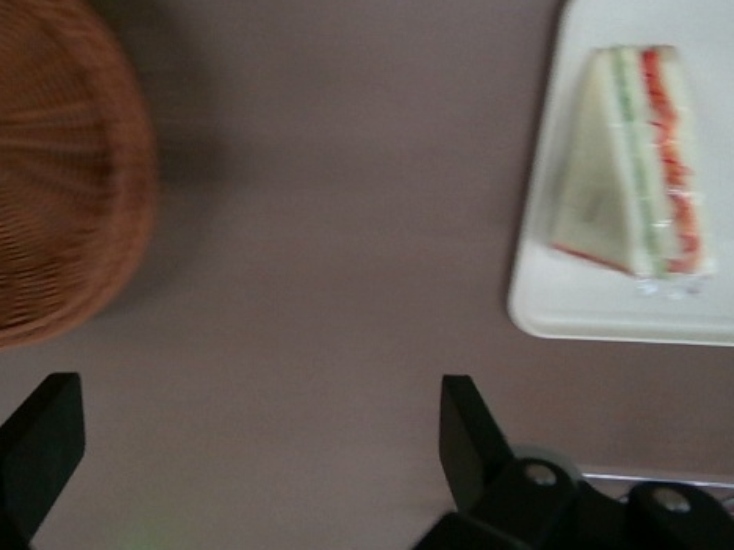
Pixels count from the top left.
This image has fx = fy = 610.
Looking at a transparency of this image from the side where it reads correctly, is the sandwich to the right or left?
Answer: right
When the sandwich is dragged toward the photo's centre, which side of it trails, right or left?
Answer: right
